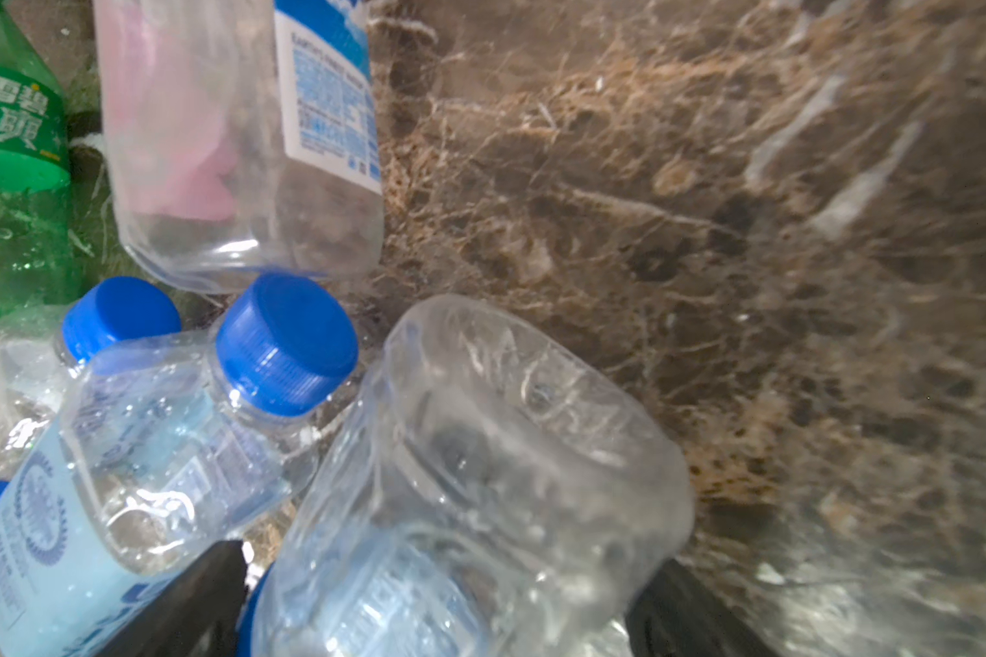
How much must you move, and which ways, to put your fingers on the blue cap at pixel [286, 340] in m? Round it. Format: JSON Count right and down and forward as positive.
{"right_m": -0.03, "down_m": -0.04, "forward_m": 0.02}

